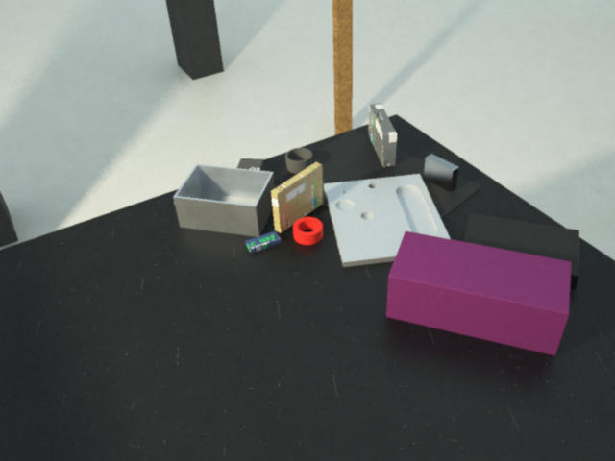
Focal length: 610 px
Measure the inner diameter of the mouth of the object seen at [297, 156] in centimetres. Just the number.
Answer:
4
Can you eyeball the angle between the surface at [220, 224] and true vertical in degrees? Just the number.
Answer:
0
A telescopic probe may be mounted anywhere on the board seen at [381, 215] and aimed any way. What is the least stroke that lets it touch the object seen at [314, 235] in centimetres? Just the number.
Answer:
2
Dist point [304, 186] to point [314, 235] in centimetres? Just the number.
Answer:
9
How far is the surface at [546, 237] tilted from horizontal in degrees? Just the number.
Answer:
0
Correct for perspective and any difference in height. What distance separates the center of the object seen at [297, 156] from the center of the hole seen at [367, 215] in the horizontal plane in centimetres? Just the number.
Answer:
20
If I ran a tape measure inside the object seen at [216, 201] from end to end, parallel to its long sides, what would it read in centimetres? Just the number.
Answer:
13
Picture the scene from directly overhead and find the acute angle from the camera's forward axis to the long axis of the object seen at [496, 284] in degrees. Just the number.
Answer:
68
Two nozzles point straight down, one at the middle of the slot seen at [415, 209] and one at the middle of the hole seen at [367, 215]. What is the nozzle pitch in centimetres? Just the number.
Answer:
8
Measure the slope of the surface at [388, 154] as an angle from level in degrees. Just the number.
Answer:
90
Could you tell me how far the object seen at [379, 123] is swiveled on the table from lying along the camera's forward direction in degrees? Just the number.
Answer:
6
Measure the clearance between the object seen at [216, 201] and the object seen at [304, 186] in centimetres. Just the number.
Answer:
2
